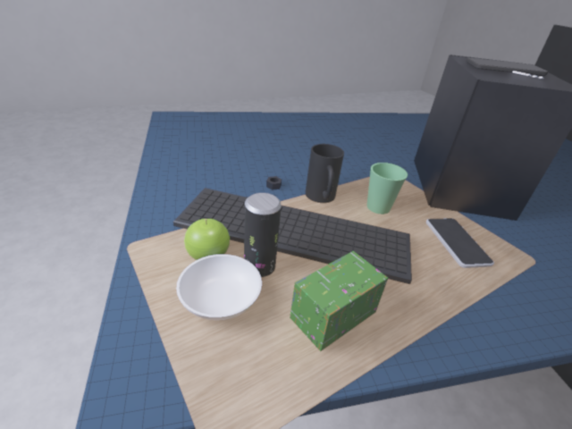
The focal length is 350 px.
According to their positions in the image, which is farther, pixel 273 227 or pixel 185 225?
pixel 185 225

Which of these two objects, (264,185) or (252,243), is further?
(264,185)

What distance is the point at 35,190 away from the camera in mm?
2004

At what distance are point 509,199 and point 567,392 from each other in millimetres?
1021

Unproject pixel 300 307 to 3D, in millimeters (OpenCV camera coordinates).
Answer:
(20, 125, 466)

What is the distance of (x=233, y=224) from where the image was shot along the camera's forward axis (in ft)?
2.112

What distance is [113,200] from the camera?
1.991 meters

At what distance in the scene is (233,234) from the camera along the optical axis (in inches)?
24.51

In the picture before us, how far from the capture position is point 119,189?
2.092m

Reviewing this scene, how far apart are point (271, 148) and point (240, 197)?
0.951ft

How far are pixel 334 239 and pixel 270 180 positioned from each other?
0.760ft

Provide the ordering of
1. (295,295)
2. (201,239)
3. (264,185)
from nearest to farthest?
1. (295,295)
2. (201,239)
3. (264,185)

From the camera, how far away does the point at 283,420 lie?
38.8cm

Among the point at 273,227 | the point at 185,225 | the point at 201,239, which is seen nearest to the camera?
the point at 273,227

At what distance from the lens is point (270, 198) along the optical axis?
0.509 m

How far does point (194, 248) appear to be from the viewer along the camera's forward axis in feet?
1.772

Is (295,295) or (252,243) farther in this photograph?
(252,243)

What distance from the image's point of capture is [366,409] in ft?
3.785

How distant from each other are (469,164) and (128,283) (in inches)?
26.71

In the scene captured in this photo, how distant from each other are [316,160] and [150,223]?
34.7cm

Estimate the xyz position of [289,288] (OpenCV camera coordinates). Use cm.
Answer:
(0.5, 11.7, 54.8)

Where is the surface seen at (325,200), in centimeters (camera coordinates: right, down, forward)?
(8.7, -3.0, 75.3)

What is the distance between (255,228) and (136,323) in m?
0.209
